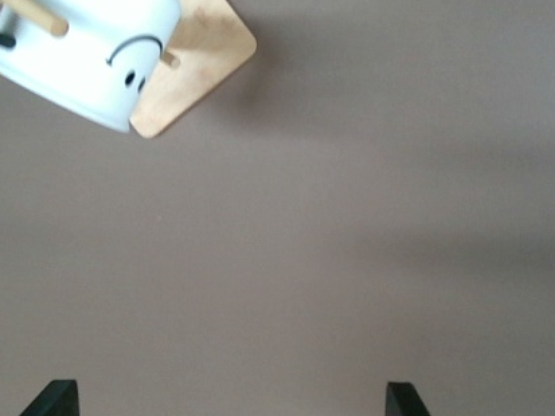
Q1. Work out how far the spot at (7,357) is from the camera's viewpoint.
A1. About 65.4 cm

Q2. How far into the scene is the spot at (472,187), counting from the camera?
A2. About 53.9 cm

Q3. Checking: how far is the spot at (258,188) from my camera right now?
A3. About 57.0 cm

